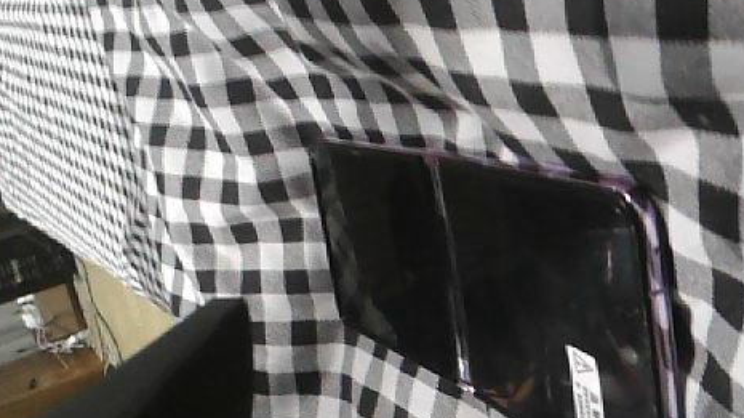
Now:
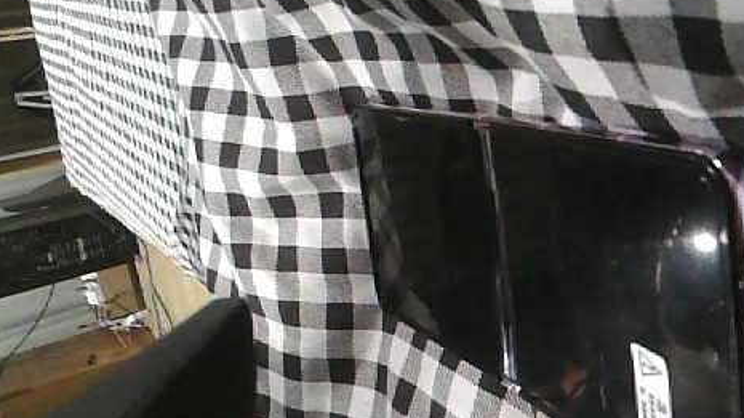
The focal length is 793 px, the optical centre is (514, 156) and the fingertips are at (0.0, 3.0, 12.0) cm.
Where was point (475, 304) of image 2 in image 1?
[429, 315]
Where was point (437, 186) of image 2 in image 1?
[390, 210]
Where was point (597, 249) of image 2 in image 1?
[536, 268]
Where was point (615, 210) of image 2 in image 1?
[549, 236]
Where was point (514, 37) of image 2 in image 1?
[457, 91]
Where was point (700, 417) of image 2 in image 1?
[625, 405]
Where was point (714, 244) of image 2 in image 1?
[629, 261]
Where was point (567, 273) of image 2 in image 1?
[510, 287]
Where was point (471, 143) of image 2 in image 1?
[421, 175]
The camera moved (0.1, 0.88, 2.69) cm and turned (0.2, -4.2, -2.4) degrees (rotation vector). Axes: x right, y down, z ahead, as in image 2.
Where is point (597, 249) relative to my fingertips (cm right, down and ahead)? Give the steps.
Same point in image 1: (536, 268)
Lens distortion: small
Corrected for the turn = (536, 268) rotated by (-0.2, 4.2, 2.4) degrees = (590, 273)
Shift in y = 273 − 249 = 24 px
Pixels from centre = 273 − 156 = 117 px
Depth = (focal length × move down − pixels from centre × move ahead) ÷ shift = (793 × 0.88 − 117 × 2.69) ÷ 24 = (697.84 − 314.73) ÷ 24 = 383.11 ÷ 24 = 16.0 cm
Right of the camera = (x − centre x) × depth ÷ focal length = (597 − 514) × 16.0 ÷ 793 = 1.7 cm
Down from the camera = (y − centre y) × depth ÷ focal length = (249 − 156) × 16.0 ÷ 793 = 1.9 cm
From the fingertips = (right, down, depth) − fingertips = (1.7, 1.9, 16.0) − (0.0, 3.0, 12.0) = (1.7, -1.1, 4.0) cm
Between the fingers? no
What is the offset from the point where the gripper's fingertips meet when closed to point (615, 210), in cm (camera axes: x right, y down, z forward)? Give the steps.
Same point in image 1: (549, 236)
Lens distortion: small
Corrected for the turn = (549, 236) rotated by (-0.2, 4.2, 2.4) degrees = (604, 242)
Shift in y = 242 − 210 = 32 px
Pixels from centre = 242 − 156 = 86 px
Depth = (focal length × move down − pixels from centre × move ahead) ÷ shift = (793 × 0.88 − 86 × 2.69) ÷ 32 = (697.84 − 231.34) ÷ 32 = 466.5 ÷ 32 = 14.6 cm
Right of the camera = (x − centre x) × depth ÷ focal length = (615 − 514) × 14.6 ÷ 793 = 1.9 cm
Down from the camera = (y − centre y) × depth ÷ focal length = (210 − 156) × 14.6 ÷ 793 = 1.0 cm
From the fingertips = (right, down, depth) − fingertips = (1.9, 1.0, 14.6) − (0.0, 3.0, 12.0) = (1.9, -2.0, 2.6) cm
Between the fingers? no
